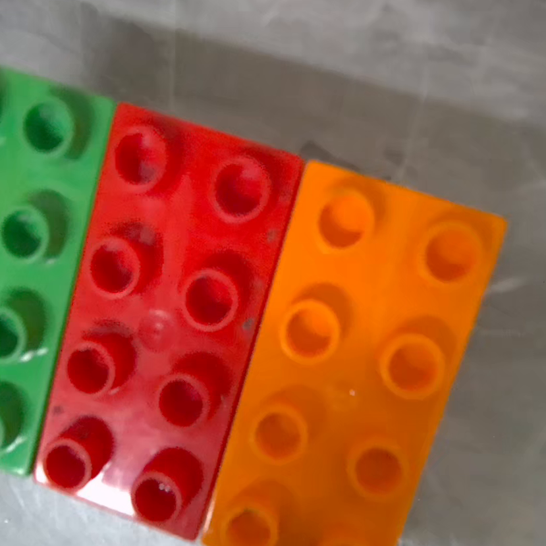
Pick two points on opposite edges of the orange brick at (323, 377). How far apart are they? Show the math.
Actual size ≈ 3.1 cm
Opposite edges: (253, 356), (442, 415)
Size in the image = √((442 - 253)² + (415 - 356)²) = 198 px
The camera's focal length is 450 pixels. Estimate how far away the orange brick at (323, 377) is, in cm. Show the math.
Distance from the camera = focal length × actual size / size in the image = 450 × 3.1 / 198 = 7.0 cm
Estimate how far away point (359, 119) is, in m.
0.104
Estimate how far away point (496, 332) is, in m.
0.105
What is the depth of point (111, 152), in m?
0.071
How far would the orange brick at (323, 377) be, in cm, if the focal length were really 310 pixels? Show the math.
Distance from the camera = focal length × actual size / size in the image = 310 × 3.1 / 198 = 4.9 cm
